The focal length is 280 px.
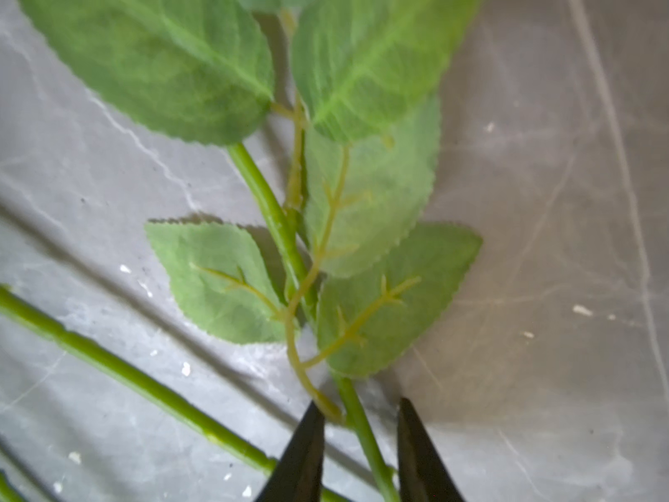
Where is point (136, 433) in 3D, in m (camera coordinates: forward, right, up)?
(0.107, -0.071, -0.062)

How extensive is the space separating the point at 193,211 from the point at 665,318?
0.469ft

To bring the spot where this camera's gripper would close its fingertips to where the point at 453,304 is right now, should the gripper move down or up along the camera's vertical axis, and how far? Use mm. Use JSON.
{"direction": "up", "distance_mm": 36}

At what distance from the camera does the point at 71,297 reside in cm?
9.6

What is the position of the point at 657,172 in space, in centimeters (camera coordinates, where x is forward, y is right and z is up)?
(6.8, 8.6, 1.9)

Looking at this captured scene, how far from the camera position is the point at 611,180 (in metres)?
0.070

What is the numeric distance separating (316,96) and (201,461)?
123mm

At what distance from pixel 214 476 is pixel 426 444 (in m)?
0.085

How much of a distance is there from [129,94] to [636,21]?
12.7cm

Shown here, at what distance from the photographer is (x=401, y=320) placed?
3.19 inches

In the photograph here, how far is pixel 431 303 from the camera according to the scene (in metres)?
0.081

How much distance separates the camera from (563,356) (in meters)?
0.083

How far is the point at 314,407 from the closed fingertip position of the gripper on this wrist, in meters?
0.016

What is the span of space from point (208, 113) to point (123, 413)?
4.03 inches

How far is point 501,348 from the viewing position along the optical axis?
8.5 cm

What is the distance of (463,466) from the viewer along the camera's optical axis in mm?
97

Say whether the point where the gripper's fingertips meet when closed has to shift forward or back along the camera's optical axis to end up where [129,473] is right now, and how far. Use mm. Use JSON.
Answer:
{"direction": "forward", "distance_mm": 18}

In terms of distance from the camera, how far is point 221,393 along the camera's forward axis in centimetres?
9.9

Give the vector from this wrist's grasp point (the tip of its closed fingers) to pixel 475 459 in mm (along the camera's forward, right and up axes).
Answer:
(1, 42, -18)

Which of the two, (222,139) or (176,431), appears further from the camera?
(176,431)

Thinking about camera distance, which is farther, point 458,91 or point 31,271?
point 31,271

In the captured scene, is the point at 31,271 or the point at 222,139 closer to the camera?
the point at 222,139

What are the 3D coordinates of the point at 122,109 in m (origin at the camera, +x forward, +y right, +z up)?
(0.080, -0.056, 0.035)

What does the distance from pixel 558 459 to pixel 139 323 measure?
0.486 feet

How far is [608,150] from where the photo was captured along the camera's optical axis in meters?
0.068
